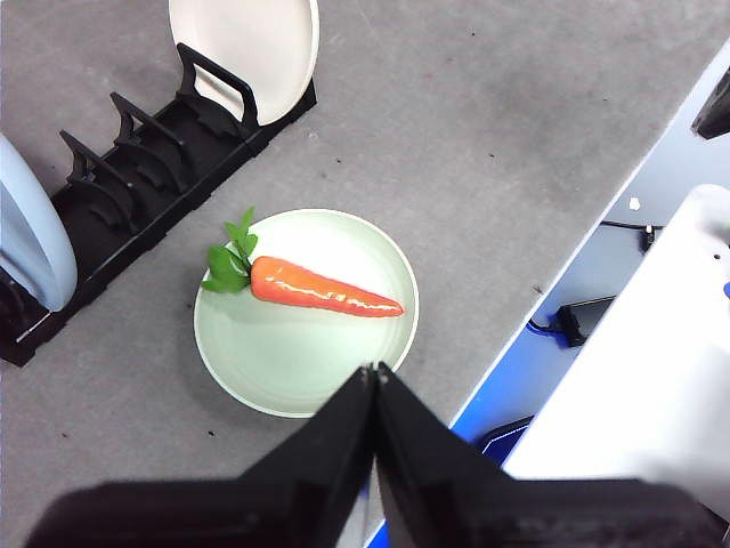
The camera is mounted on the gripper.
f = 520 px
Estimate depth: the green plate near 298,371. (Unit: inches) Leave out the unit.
18.0
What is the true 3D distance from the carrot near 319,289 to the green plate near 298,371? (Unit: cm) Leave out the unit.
7.5
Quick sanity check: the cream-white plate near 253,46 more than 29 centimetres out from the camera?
yes
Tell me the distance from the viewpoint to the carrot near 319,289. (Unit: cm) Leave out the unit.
46.8
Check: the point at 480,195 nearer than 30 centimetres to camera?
no
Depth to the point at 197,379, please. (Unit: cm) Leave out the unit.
46.1
